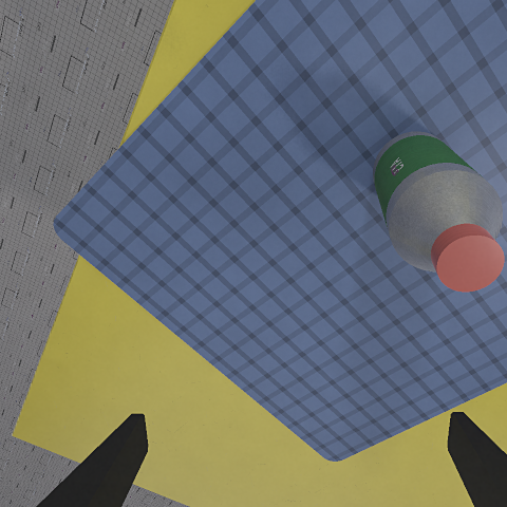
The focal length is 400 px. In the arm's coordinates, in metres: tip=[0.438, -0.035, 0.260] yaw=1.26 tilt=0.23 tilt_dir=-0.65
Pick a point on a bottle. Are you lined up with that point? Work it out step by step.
Bottle: at (439, 211)
Spot straight below the gripper: (321, 175)
Gap right in the picture ≈ 0.063 m
Gap up in the picture ≈ 0.021 m (measured parallel to the ground, though from here the point appears below the landing spot)
Picture right, in the arm's axes = (cos(yaw), sin(yaw)) = (cos(1.26), sin(1.26)) = (0.306, 0.952)
Picture up, in the arm's axes = (-sin(yaw), cos(yaw)) = (-0.952, 0.306)
Move = gap right · picture right + gap up · picture up = 0.063 · (0.306, 0.952) + 0.021 · (-0.952, 0.306) = (-0.001, 0.066) m
Target = tip + move = (0.438, -0.035) + (-0.001, 0.066) = (0.437, 0.031) m
Length of the move = √((-0.001)² + 0.066²) = 0.066 m
Lined up (within 0.02 m)? 0.066 ≥ 0.02, so no
